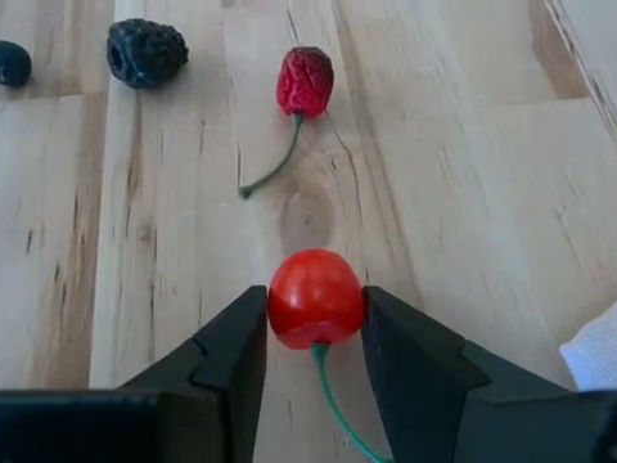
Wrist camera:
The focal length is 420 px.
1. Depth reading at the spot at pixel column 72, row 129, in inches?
5.6 in
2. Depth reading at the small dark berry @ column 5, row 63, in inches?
5.5 in
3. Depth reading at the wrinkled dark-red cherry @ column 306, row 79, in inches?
5.2 in
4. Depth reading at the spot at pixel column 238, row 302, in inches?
3.6 in
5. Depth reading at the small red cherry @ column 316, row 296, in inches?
3.7 in
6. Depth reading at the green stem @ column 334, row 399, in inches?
4.4 in
